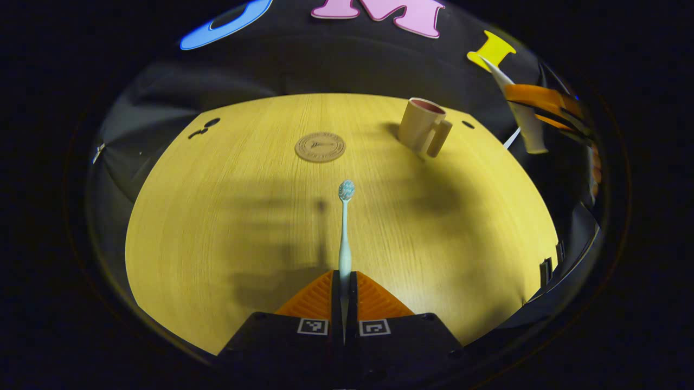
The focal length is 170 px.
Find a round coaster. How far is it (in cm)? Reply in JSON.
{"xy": [319, 148], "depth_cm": 28.8}
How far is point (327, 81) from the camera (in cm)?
41.9
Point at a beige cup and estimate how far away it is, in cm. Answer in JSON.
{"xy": [425, 129], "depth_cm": 26.9}
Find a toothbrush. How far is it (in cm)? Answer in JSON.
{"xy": [345, 193], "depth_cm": 17.3}
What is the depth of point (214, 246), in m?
0.170
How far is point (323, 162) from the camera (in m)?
0.271
